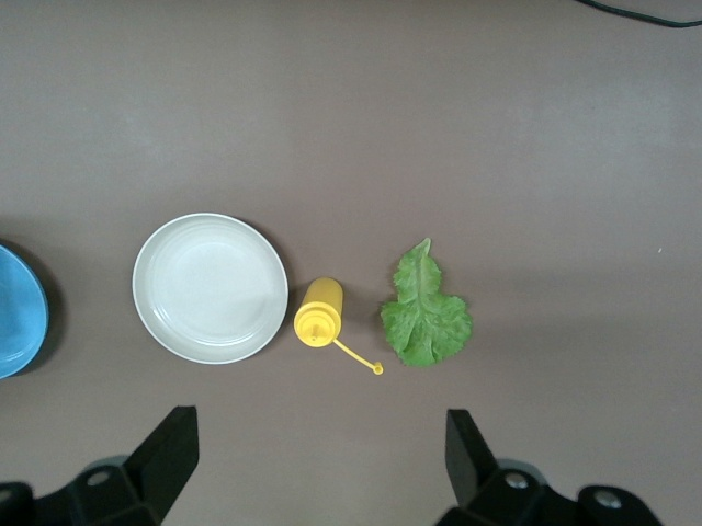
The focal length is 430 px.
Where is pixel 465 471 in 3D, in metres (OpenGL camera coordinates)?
(0.032, -0.060, -0.122)

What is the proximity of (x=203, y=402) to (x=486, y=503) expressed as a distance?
22.38 inches

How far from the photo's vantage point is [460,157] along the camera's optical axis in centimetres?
53.7

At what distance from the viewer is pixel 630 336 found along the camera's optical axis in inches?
22.85

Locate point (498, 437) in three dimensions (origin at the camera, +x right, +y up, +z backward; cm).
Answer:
(20.8, -24.8, -60.5)

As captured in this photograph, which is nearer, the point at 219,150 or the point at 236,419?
the point at 219,150

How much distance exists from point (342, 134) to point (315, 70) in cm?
8.3

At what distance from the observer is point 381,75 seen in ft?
1.702

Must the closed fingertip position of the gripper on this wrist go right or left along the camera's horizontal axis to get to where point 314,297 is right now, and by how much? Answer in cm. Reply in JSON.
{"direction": "left", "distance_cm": 3.2}

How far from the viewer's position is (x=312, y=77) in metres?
0.519

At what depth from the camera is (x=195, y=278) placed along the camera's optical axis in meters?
0.554

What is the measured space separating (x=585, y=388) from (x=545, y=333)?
10.3 centimetres

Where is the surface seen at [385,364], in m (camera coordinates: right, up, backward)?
(0.044, -0.137, -0.586)

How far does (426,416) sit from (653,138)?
472 millimetres

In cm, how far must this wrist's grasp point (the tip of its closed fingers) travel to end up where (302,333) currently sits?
26.4

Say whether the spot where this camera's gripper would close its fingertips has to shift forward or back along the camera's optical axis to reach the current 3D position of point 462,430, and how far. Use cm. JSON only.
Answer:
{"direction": "back", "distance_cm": 3.4}

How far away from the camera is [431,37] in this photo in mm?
512

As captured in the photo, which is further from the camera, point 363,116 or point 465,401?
point 465,401

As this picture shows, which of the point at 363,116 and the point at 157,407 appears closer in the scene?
the point at 363,116

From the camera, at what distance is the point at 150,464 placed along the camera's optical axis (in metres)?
0.115

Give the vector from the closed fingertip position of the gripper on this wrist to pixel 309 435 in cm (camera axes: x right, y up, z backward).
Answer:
(-5.1, -18.4, -43.9)

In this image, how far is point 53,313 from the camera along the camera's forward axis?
0.568 metres

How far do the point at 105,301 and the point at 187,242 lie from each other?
0.145 meters

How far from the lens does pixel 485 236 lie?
555 mm

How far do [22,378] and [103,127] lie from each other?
0.366m
